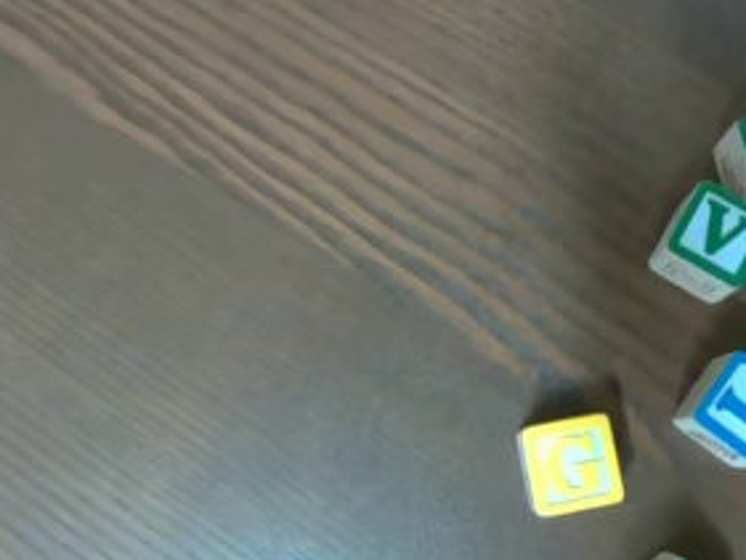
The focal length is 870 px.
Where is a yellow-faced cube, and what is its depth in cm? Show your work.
Position in the image: (569, 455)
Edges: (523, 475), (617, 455)
Size in the image = sqrt((617 - 523)**2 + (475 - 455)**2) = 96 px
True size ~ 3.2 cm
Distance from the camera = focal length * true size / size in the image = 870 * 3.2 / 96 = 29.0 cm
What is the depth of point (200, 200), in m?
0.33
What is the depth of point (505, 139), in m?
0.34
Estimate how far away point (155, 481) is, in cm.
31.4
